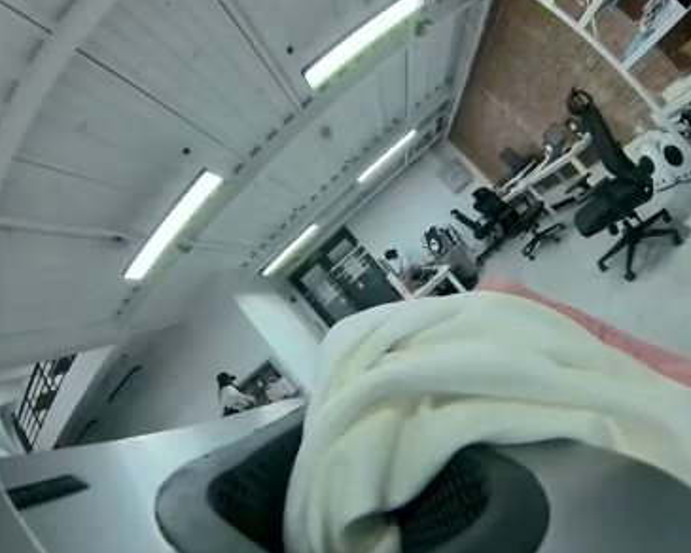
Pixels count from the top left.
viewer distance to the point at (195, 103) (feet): 5.8
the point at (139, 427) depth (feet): 13.1
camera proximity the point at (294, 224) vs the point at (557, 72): point at (557, 72)
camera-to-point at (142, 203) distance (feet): 7.1
